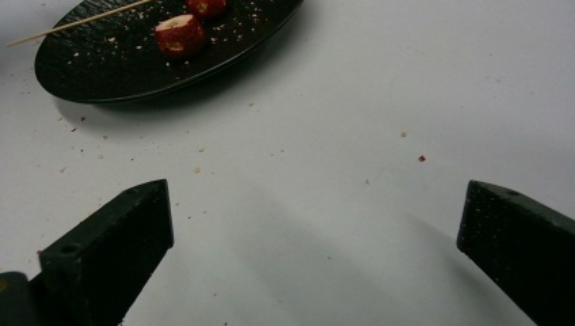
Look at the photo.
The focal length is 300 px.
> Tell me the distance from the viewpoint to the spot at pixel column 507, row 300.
3.7 in
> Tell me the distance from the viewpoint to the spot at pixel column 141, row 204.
2.9 in
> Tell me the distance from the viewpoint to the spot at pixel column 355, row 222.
4.7 in
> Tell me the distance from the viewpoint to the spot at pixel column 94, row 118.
7.6 in
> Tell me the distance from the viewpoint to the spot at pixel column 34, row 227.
5.9 in
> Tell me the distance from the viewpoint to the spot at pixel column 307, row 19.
8.4 in
